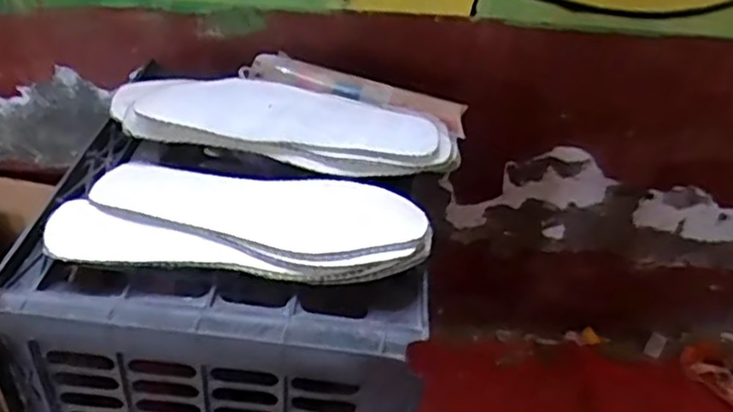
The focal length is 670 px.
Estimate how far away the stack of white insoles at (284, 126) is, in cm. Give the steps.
Endpoints: (115, 93), (461, 159)
Real size ≈ 27.7 cm
Apparent size = sqrt((461 - 115)^2 + (159 - 93)^2) = 352 px
Depth = focal length * real size / apparent size = 670 * 27.7 / 352 = 52.7 cm
